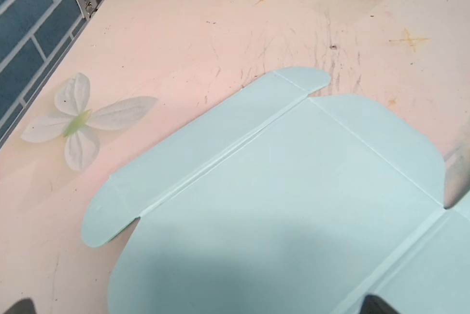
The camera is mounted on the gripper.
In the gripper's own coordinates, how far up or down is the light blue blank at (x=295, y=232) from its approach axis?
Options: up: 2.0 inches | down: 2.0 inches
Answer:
down: 2.0 inches
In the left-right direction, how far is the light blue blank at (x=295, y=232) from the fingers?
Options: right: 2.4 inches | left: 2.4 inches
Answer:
right: 2.4 inches
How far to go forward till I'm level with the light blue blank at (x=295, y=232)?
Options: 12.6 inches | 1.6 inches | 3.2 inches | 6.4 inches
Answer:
3.2 inches
